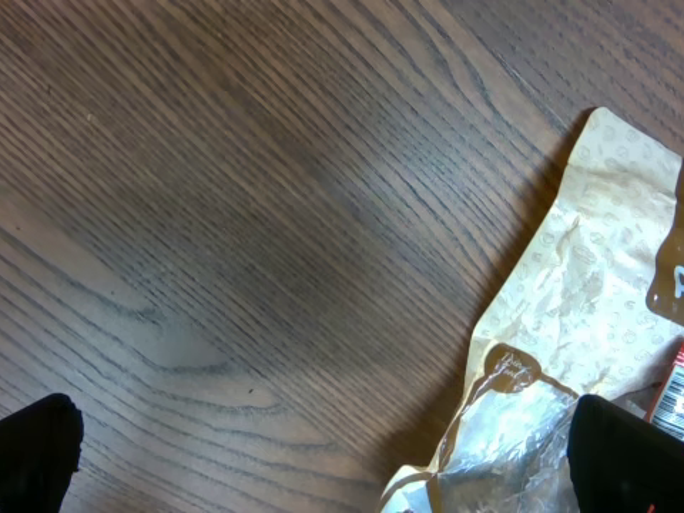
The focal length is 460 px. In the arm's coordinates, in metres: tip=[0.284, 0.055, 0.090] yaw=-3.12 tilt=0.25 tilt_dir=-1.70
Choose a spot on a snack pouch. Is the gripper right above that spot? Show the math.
Snack pouch: pixel (640, 275)
Spot straight below the gripper: (305, 289)
Error right in the image ≈ 0.122 m
Error up in the image ≈ 0.011 m
Image right, in the arm's axes = (cos(yaw), sin(yaw)) = (cos(-3.12), sin(-3.12)) = (-1.000, -0.022)
Image up, in the arm's axes = (-sin(yaw), cos(yaw)) = (0.022, -1.000)
Move = error right × image right + error up × image up = 0.122 × (-1.000, -0.022) + 0.011 × (0.022, -1.000) = (-0.122, -0.014) m
New position = tip + move = (0.284, 0.055) + (-0.122, -0.014) = (0.162, 0.041) m
Length of the move = √((-0.122)² + (-0.014)²) = 0.123 m
Lined up (within 0.02 m)? 0.123 ≥ 0.02, so no
